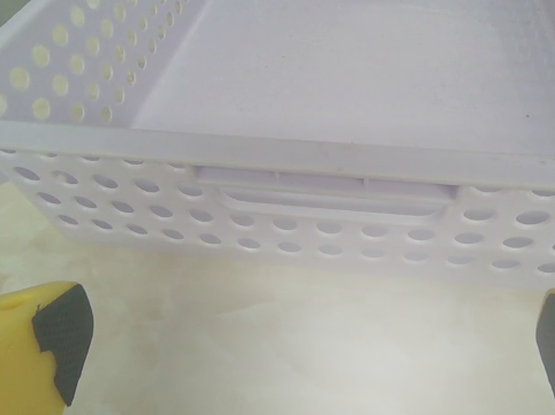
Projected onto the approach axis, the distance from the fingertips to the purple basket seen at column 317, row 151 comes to 3.2 cm.
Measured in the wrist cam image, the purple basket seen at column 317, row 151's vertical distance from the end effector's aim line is 2.0 cm up.
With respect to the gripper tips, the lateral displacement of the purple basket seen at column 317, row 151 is 0.1 cm to the right.
